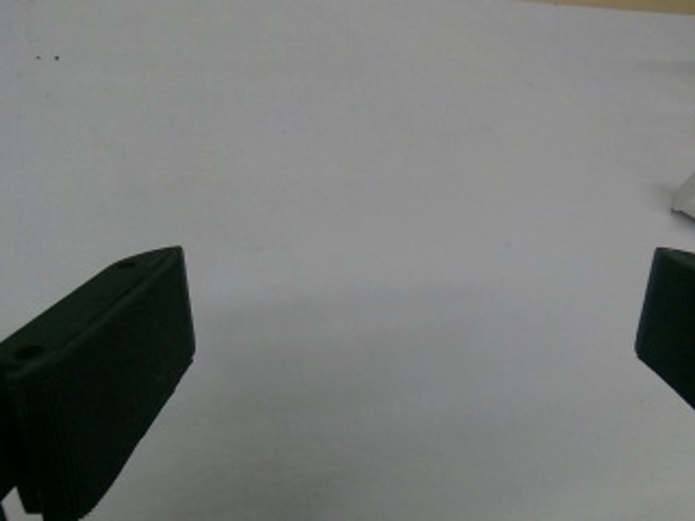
Q1. How far is pixel (398,202) away from pixel (153,385) in cm? Reply in plain English.
A1. Between pixel (398,202) and pixel (153,385), the distance is 14.9cm.

Q2. which is nearer, pixel (153,385) or pixel (105,24)
Reply in plain English.
A2. Looking at pixel (153,385) and pixel (105,24), the camera sits closer to pixel (153,385).

Q3. Which sits in front relative to the camera, pixel (550,33) or pixel (194,263)? Reply in plain English.
A3. Of pixel (550,33) and pixel (194,263), the shallower in depth is pixel (194,263).

Q4. Give the 3D distance separating pixel (296,153) and pixel (105,24). In cm, please. Reply in plain English.
A4. Straight-line distance, pixel (296,153) to pixel (105,24): 12.9cm.

Q5. Pixel (296,153) closer than 30cm to the lens? Reply YES or NO.
A5. YES

